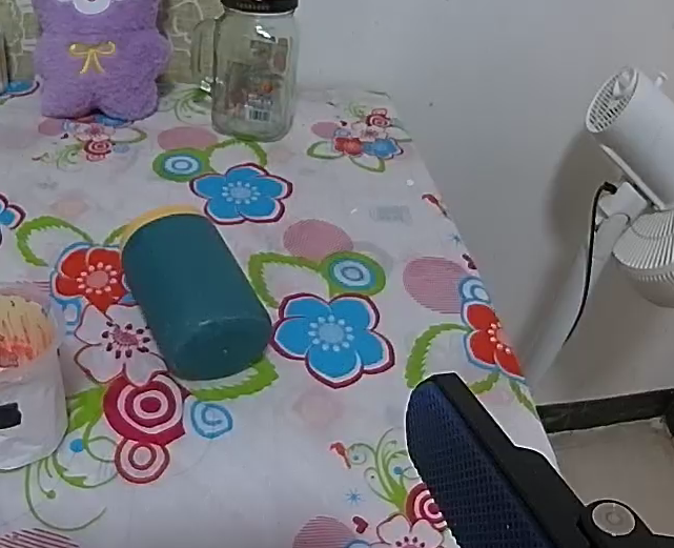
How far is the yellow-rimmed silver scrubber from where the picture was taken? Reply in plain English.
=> I can't answer that: there isn't a yellow-rimmed silver scrubber in the photo.
How much distance separates the camera from the teal bottle? Reply in plain English.
=> Around 35.1 cm.
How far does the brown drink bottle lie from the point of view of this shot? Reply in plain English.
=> I'd need a view that shows the brown drink bottle, and this one doesn't.
